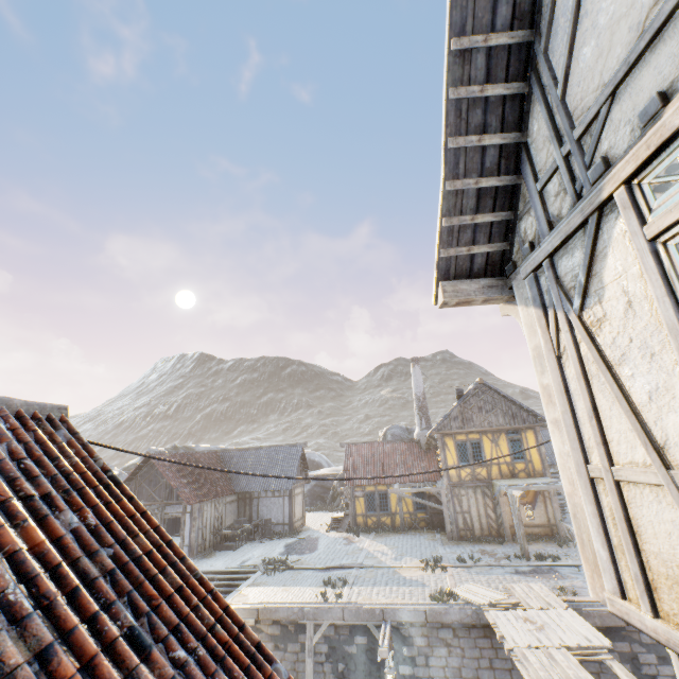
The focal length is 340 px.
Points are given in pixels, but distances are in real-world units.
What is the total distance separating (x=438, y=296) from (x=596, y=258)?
179 cm

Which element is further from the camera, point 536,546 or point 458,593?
point 536,546

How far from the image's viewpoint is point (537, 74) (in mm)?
3270

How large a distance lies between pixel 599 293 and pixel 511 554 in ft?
61.3

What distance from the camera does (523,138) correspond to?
139 inches

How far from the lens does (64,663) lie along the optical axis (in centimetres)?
192

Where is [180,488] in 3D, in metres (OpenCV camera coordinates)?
(-9.39, 8.83, 20.11)

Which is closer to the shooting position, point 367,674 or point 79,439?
point 79,439

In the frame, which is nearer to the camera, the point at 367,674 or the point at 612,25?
the point at 612,25

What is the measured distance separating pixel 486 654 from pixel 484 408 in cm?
1221

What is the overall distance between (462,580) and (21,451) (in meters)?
15.9

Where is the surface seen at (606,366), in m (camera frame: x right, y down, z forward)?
(1.97, 0.20, 2.51)

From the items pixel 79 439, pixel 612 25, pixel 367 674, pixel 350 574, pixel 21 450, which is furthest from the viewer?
pixel 350 574

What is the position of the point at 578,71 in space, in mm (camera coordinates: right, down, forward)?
(1942, -2175, 2756)

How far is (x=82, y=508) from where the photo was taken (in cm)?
303

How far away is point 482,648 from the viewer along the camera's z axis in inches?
433

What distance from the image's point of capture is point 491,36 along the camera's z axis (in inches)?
127

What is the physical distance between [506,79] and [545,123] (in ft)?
2.23

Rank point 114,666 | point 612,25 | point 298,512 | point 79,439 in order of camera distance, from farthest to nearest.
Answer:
point 298,512 → point 79,439 → point 612,25 → point 114,666

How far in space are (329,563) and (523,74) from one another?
1951 centimetres

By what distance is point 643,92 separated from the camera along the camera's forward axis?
221 cm

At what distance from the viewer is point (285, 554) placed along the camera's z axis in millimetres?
19062

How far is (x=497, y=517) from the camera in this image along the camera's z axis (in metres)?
19.3
